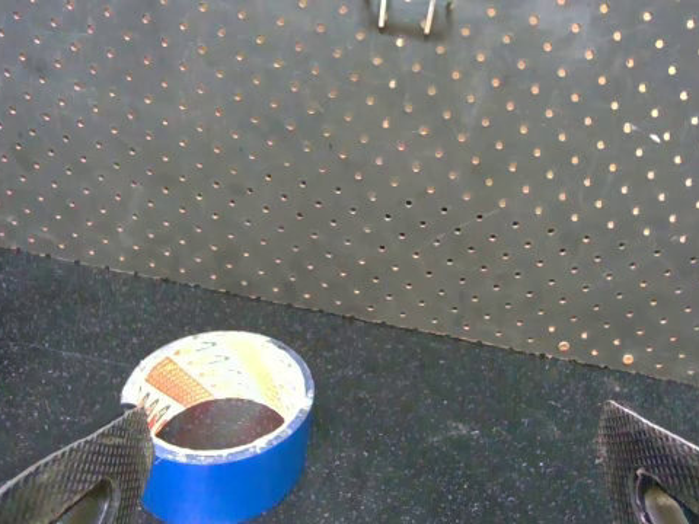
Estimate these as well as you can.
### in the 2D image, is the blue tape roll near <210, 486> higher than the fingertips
No.

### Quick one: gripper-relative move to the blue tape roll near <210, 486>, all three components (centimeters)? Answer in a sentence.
For the jaws to reach the blue tape roll near <210, 486>, they need to travel 7.5 centimetres left, 11.3 centimetres down and 6.5 centimetres forward.

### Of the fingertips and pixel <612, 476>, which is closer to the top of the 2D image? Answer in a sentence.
The fingertips are nearer the top of the 2D image than pixel <612, 476>.

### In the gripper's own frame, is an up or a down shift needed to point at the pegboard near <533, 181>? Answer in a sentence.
In the gripper's frame, the vertical direction toward the pegboard near <533, 181> is down.

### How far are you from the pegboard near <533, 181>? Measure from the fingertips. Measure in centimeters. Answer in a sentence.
The distance from the fingertips to the pegboard near <533, 181> is 26.4 centimetres.

